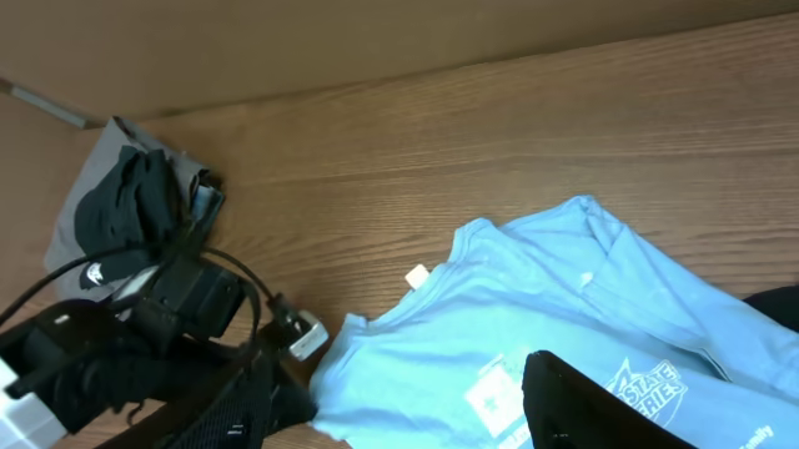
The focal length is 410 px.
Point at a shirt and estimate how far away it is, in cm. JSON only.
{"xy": [524, 311], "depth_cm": 44.4}
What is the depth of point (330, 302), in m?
0.532
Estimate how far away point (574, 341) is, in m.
0.416
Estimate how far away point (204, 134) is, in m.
0.737
